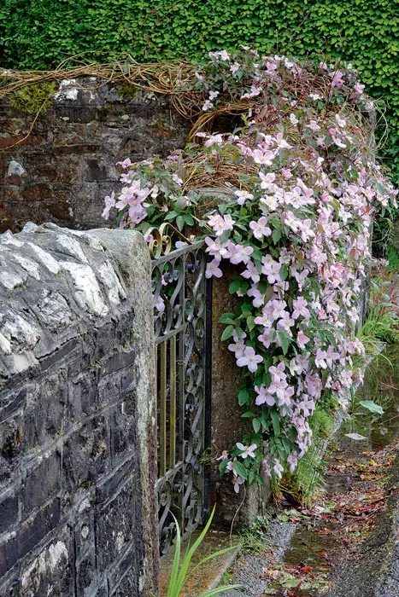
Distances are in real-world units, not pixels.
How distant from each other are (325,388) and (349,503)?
1.93ft

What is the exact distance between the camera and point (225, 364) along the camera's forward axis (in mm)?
3482

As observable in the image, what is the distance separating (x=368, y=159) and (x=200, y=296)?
2515mm

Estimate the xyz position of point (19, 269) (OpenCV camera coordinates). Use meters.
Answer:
(-0.41, -0.07, 1.83)

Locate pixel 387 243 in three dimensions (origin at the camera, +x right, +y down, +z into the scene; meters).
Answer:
(2.04, -0.60, 8.81)

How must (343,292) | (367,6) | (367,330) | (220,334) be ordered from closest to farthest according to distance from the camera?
1. (220,334)
2. (343,292)
3. (367,330)
4. (367,6)

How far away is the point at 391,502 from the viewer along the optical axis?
3.78 meters

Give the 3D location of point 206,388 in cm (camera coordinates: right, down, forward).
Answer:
(3, 39, 349)

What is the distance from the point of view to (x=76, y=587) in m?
2.01

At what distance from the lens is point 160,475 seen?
313 cm

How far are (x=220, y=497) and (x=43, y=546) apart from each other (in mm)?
1826

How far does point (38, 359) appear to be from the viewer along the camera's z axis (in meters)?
1.76

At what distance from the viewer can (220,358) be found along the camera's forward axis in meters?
3.47

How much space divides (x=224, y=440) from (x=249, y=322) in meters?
0.57

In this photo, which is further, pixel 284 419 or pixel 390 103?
pixel 390 103

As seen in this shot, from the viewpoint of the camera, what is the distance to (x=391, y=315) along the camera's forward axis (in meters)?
7.00

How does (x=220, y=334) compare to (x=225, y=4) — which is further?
(x=225, y=4)

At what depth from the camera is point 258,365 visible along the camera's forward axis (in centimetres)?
343

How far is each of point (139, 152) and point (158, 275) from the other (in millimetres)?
3847

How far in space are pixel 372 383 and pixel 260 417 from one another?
100 inches

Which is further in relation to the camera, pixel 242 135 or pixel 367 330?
pixel 367 330

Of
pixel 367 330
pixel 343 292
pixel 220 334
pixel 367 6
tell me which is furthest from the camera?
pixel 367 6

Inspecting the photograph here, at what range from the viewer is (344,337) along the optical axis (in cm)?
418
